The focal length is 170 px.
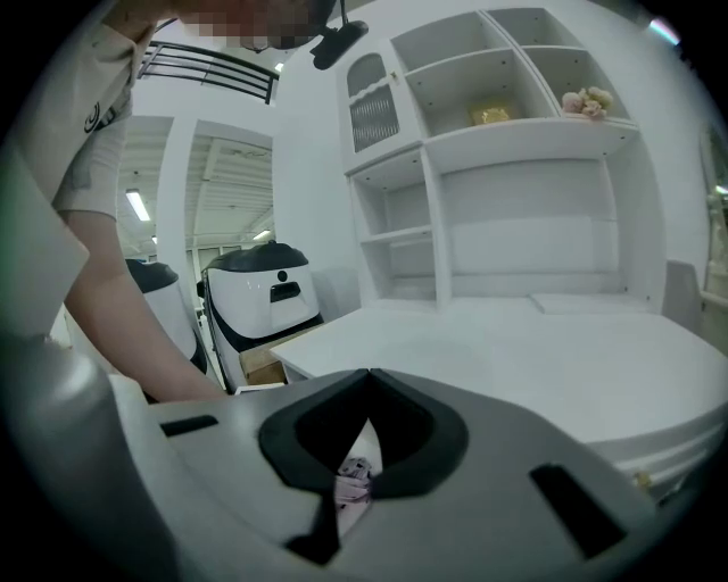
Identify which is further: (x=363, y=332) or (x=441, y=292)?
(x=441, y=292)

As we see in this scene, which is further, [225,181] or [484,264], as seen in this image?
[225,181]

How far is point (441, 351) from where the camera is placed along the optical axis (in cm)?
28.0

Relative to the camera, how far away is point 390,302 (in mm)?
635

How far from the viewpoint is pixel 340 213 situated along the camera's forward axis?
0.904 metres

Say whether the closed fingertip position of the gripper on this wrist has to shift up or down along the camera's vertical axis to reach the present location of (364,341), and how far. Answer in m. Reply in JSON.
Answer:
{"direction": "down", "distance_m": 0.061}

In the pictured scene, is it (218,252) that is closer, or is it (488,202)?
(488,202)

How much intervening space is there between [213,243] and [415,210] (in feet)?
20.873

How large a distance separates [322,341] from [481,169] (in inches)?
30.39

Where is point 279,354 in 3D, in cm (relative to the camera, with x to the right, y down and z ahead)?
(-18.5, 13.8, 32.8)

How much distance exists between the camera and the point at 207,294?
0.662 m

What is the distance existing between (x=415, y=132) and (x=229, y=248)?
6.900m

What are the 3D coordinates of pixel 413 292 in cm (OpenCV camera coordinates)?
(20.0, 1.6, 72.3)

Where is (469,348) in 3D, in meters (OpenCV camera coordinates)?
(0.183, 0.107, 0.273)

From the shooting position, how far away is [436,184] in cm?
44.9

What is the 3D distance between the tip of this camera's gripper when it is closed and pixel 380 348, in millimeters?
228

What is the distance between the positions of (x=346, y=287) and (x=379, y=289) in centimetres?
34.6

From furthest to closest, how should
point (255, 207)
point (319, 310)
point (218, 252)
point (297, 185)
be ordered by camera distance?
point (218, 252) → point (255, 207) → point (297, 185) → point (319, 310)

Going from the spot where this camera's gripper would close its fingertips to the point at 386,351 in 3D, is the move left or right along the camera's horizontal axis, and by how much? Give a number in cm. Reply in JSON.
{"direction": "right", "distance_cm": 4.3}

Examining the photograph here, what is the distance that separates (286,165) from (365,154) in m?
1.109

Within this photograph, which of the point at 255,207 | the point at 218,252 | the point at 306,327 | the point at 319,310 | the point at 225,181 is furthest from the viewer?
the point at 218,252

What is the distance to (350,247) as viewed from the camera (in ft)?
2.988

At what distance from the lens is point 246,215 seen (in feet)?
11.364

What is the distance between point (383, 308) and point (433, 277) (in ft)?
0.850

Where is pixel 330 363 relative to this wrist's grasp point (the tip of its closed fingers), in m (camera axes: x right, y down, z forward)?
(-0.058, 0.078, 0.180)

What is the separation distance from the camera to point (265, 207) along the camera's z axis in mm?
3357

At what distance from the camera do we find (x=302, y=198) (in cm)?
109.2
